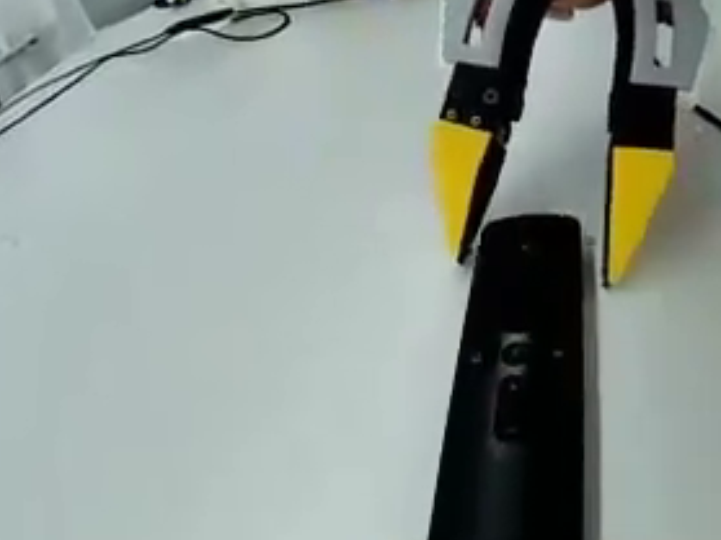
**What's the distance to the spot at pixel (440, 492) from the camera position, in cm? Return JSON.**
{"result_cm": 12.9}

**Work out how far the remote control located at (512, 427) is from the camera's viewpoint. In cm, please. Return JSON.**
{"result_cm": 12.9}

**The spot at pixel (469, 164) is how far from the camera, in cm? Return JSON.**
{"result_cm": 18.5}

**Tell which is farther away: the spot at pixel (458, 151) or the spot at pixel (688, 363). Return JSON.**
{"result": "spot at pixel (458, 151)"}

**Camera-to-spot at pixel (125, 169) range, in cm? Return JSON.**
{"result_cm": 37.2}

**Work out which of the spot at pixel (89, 143) and the spot at pixel (704, 135) is closer to the camera. Return JSON.**
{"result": "spot at pixel (704, 135)"}

